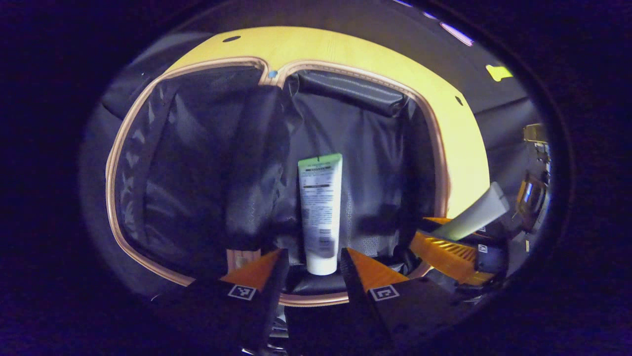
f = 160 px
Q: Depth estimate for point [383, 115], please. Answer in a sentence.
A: The range from the camera to point [383, 115] is 22.2 cm.
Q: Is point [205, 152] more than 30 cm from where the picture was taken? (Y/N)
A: N
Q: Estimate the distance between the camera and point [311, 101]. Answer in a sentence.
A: The picture puts point [311, 101] at a depth of 20.3 cm.
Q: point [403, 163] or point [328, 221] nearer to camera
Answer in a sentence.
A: Of point [328, 221] and point [403, 163], the one nearer the lens is point [328, 221].
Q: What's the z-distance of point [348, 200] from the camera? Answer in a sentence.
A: From the lens, point [348, 200] is about 21.0 cm away.
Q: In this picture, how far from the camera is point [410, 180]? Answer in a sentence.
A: The distance from the camera to point [410, 180] is 21.9 cm.
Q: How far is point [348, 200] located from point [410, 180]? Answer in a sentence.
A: From point [348, 200] to point [410, 180] it is 11.1 cm.
